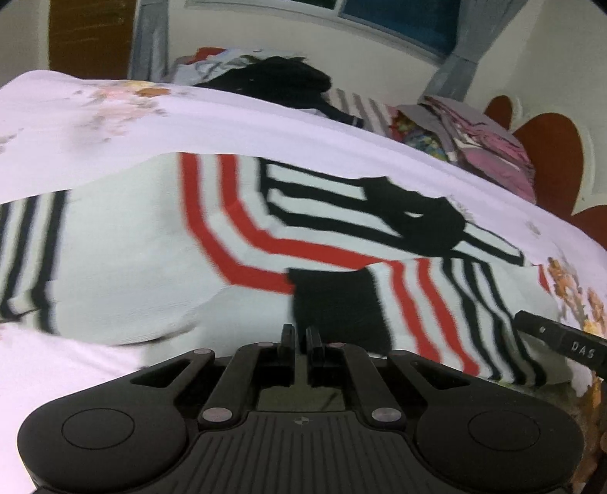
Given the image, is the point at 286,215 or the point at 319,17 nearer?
the point at 286,215

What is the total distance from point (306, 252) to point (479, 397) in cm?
19.7

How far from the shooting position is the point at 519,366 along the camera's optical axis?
220mm

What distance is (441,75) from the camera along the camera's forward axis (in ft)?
4.718

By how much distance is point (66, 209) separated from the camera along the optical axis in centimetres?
20.4

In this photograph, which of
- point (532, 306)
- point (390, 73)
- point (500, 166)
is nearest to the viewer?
point (532, 306)

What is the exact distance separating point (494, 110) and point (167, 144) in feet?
6.468

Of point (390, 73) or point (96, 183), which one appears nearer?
point (96, 183)

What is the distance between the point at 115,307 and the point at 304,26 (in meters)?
1.774

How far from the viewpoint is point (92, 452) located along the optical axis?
35 millimetres

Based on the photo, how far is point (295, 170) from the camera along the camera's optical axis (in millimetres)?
317

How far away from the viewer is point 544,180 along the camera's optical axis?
40.77 inches

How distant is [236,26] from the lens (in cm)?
129.9

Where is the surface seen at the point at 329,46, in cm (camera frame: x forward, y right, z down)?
(141.0, 15.4, -119.6)

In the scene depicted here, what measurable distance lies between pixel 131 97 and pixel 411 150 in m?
0.486

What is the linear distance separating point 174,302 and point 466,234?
0.355 metres

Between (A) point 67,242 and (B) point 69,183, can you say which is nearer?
(A) point 67,242

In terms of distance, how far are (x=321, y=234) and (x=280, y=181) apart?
0.076 m

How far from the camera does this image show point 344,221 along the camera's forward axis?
28.8 cm

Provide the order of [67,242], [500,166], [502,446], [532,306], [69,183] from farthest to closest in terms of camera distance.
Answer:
[500,166] → [532,306] → [69,183] → [67,242] → [502,446]

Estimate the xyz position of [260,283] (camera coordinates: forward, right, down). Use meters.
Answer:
(0.213, -0.032, 0.027)

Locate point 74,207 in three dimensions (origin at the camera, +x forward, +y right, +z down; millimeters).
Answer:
(208, -218, -41)

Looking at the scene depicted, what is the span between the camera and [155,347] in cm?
16.2
